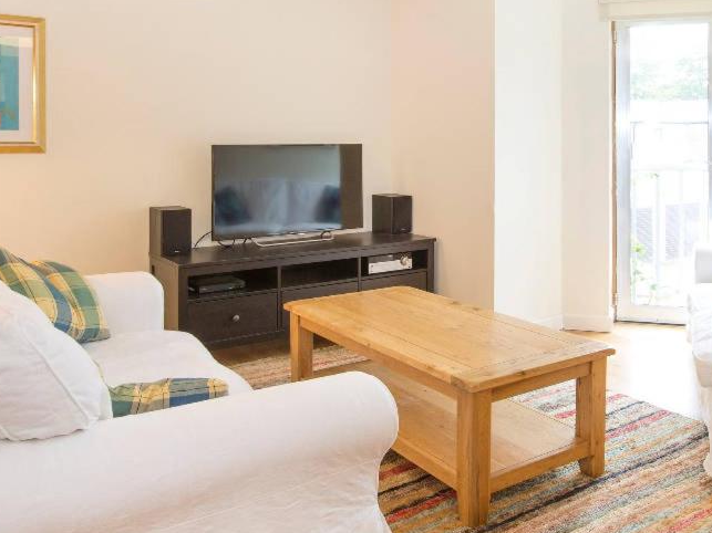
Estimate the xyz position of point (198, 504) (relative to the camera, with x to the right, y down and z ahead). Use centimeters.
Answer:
(-30, 47, 158)

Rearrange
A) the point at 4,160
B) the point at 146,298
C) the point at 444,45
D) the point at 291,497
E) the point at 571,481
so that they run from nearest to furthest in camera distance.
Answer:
the point at 291,497 → the point at 571,481 → the point at 146,298 → the point at 4,160 → the point at 444,45

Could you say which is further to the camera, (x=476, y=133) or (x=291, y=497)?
(x=476, y=133)

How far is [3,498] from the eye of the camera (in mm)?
1388

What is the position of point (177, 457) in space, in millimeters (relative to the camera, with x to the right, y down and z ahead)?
(-339, 366, 1546)

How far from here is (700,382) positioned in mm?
2826

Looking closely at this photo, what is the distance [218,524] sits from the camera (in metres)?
1.61

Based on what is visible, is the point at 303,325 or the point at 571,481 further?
the point at 303,325

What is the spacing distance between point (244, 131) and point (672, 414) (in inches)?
116

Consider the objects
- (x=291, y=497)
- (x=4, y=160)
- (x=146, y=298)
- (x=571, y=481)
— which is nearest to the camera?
(x=291, y=497)

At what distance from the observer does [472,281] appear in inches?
190

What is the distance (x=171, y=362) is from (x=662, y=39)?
377 cm

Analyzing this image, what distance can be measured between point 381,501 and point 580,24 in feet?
11.5

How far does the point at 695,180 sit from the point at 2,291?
4347mm

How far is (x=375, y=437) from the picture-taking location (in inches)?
69.7

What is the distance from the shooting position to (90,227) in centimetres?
438

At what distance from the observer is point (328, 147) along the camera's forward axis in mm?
4883

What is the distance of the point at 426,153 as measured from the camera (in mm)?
5096

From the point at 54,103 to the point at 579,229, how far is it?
3.18m

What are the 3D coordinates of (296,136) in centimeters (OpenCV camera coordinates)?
(-37, -83, 501)

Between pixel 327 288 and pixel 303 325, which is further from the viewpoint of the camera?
pixel 327 288

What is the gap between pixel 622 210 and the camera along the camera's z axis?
506cm

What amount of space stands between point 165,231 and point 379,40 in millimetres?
2002
